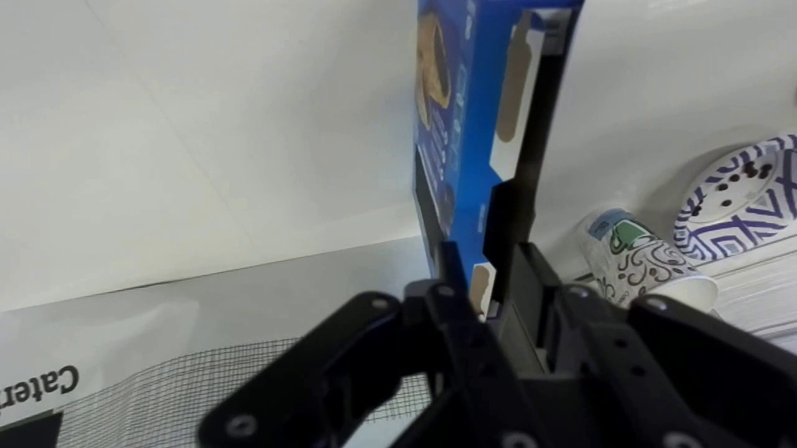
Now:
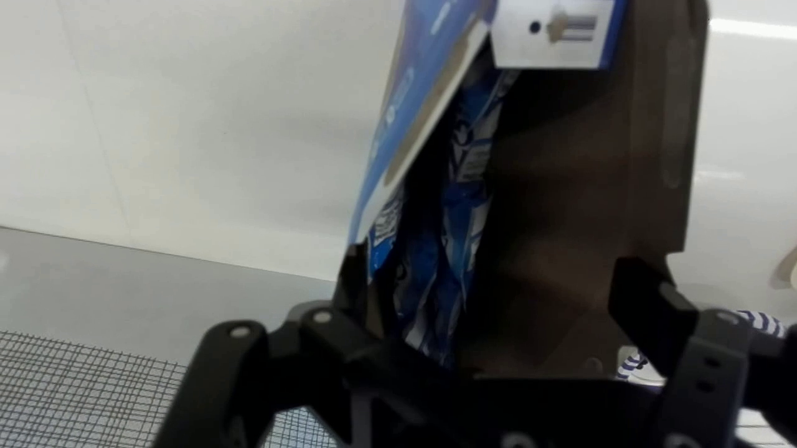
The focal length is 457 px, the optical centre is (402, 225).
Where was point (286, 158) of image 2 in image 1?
[354, 159]
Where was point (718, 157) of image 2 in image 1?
[709, 20]
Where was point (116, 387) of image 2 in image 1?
hidden
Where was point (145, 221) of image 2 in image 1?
[269, 242]
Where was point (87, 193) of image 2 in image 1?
[223, 237]
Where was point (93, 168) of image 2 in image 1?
[222, 218]
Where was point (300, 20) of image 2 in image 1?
[332, 56]
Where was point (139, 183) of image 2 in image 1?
[256, 216]
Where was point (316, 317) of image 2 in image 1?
on the gripper
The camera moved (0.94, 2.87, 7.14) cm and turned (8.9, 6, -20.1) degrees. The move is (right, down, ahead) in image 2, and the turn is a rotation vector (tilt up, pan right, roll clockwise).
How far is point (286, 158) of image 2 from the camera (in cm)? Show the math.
Match in image 1: (354, 159)
Lens distortion: small
With the camera's turn undone = (354, 159) rotated by (-8.9, -6, 20.1) degrees = (320, 208)
Shift in y = 208 - 158 = 50 px
Pixels from centre = 208 - 225 = -17 px
Depth = (focal length × move down - pixels from centre × move ahead) / shift = (457 × 2.87 - (-17) × 7.14) / 50 = (1311.59 - (-121.38)) / 50 = 1432.97 / 50 = 28.7 cm
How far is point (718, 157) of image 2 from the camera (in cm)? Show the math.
Match in image 1: (709, 20)
Lens distortion: small
With the camera's turn undone = (709, 20) rotated by (-8.9, -6, 20.1) degrees = (669, 205)
Shift in x = 669 - 718 = -49 px
Pixels from centre = 669 - 402 = 267 px
Depth = (focal length × move right - pixels from centre × move ahead) / shift = (457 × 0.94 - 267 × 7.14) / (-49) = (429.58 - 1906.38) / (-49) = -1476.8 / (-49) = 30.1 cm
